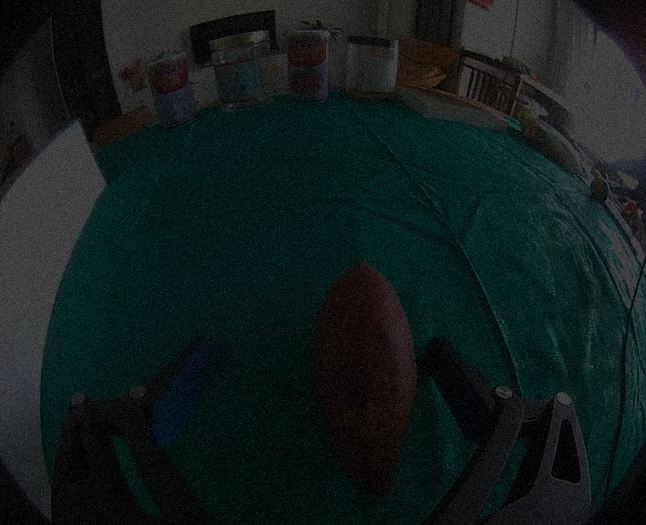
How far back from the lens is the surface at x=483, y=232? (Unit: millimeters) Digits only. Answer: 160
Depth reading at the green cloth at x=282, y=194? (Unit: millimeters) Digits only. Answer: 180
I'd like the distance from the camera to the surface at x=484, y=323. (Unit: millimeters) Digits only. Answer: 117
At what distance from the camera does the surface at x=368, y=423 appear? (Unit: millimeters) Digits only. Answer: 66
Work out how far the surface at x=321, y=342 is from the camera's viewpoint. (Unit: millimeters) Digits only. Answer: 87
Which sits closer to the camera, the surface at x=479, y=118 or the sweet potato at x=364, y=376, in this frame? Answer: sweet potato at x=364, y=376
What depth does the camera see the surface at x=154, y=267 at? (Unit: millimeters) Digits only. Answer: 139
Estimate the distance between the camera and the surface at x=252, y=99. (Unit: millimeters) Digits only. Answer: 303
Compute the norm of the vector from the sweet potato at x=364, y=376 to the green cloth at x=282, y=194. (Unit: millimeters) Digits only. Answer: 145
